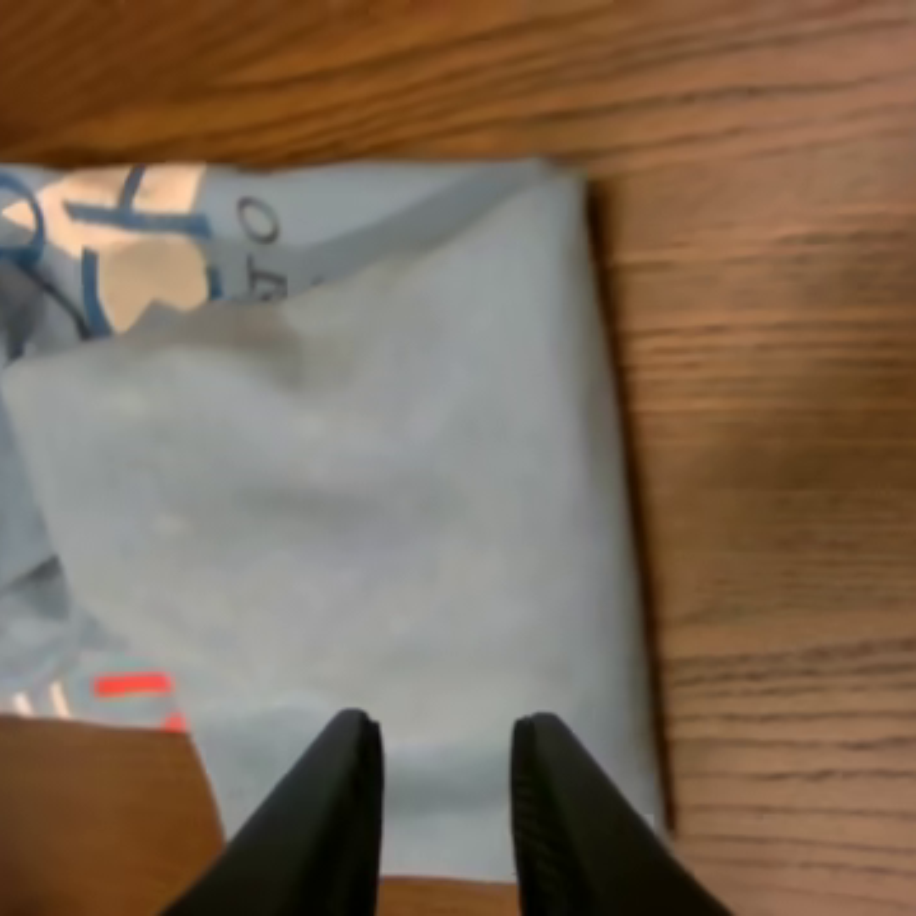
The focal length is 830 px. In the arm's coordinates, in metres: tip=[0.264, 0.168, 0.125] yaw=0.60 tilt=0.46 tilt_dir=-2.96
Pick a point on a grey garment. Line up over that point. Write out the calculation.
Grey garment: pixel (324, 461)
Where the gripper would land: (663, 474)
Gap right in the image ≈ -0.083 m
Gap up in the image ≈ 0.001 m
Image right, in the arm's axes = (cos(yaw), sin(yaw)) = (cos(0.60), sin(0.60)) = (0.825, 0.565)
Image up, in the arm's axes = (-sin(yaw), cos(yaw)) = (-0.565, 0.825)
Move = gap right × image right + gap up × image up = -0.083 × (0.825, 0.565) + 0.001 × (-0.565, 0.825) = (-0.069, -0.046) m
Target = tip + move = (0.264, 0.168) + (-0.069, -0.046) = (0.195, 0.122) m
Distance to move = √((-0.069)² + (-0.046)²) = 0.083 m
Already lined up (within 0.02 m)? 0.083 ≥ 0.02, so no
